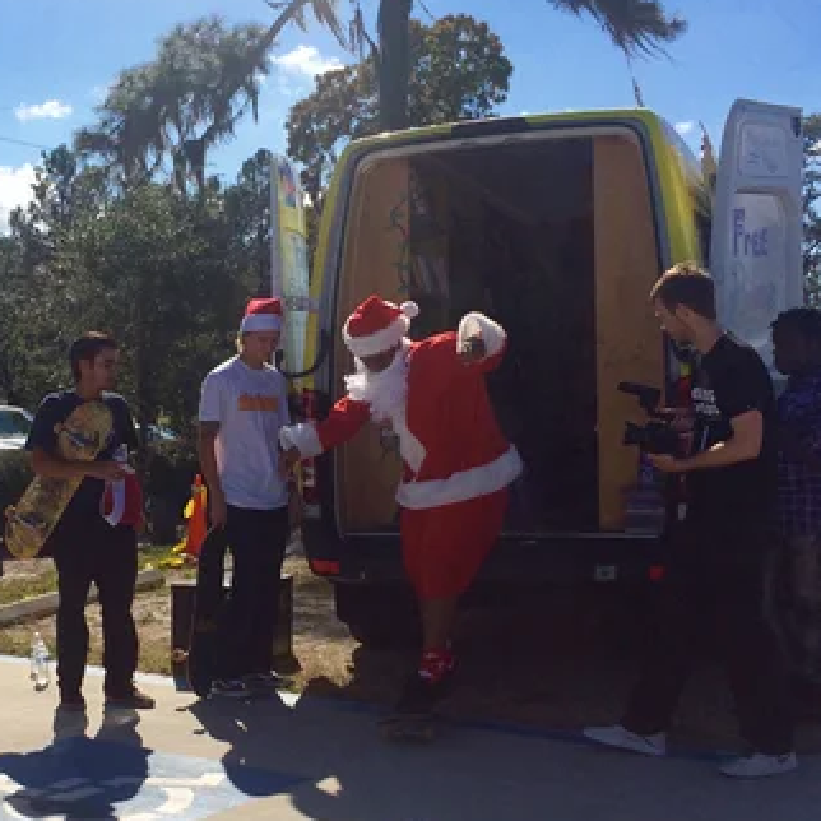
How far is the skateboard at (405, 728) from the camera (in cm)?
557.0
